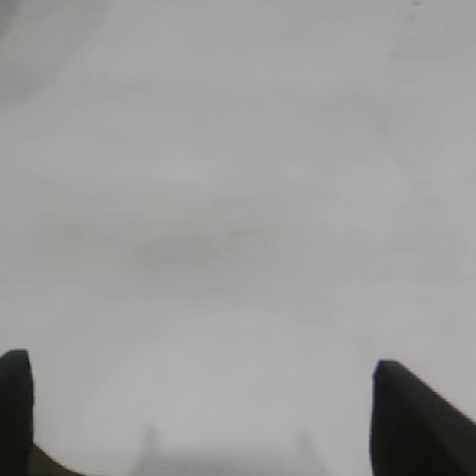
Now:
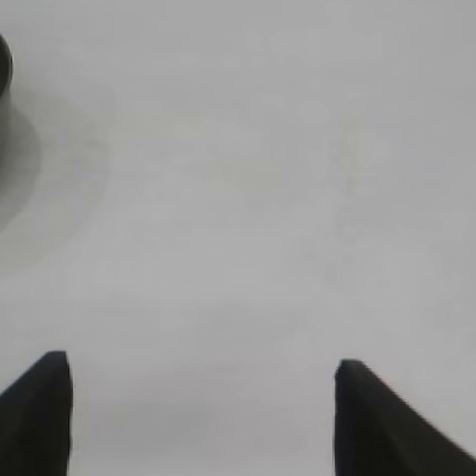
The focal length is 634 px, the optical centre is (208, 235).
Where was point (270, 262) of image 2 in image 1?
[300, 104]
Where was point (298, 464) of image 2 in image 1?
[313, 339]
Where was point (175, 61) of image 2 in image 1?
out of view
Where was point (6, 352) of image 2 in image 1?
[0, 203]
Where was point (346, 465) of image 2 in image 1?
on the gripper
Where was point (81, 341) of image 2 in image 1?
[81, 193]
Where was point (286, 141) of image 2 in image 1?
out of view
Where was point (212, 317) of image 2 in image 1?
[229, 171]
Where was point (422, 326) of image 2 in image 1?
[469, 189]
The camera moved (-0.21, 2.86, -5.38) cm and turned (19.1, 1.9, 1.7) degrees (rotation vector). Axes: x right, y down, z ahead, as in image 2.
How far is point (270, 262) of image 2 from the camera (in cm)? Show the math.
Match in image 1: (300, 104)
Lens distortion: small
Without the rotation = (300, 104) rotated by (-19.1, -1.9, -1.7) degrees = (277, 315)
Parallax in y = 315 - 262 = 53 px
Pixels from centre = 315 - 235 = 80 px
Depth = (focal length × move down - pixels from centre × move ahead) / parallax = (634 × 2.86 - 80 × (-5.38)) / 53 = (1813.24 - (-430.4)) / 53 = 2243.64 / 53 = 42.3 cm
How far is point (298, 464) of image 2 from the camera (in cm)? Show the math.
Match in image 1: (313, 339)
Lens distortion: small
Without the rotation = (313, 339) rotated by (-19.1, -1.9, -1.7) degrees = (309, 573)
Parallax in y = 573 - 464 = 109 px
Pixels from centre = 573 - 235 = 338 px
Depth = (focal length × move down - pixels from centre × move ahead) / parallax = (634 × 2.86 - 338 × (-5.38)) / 109 = (1813.24 - (-1818.44)) / 109 = 3631.68 / 109 = 33.3 cm
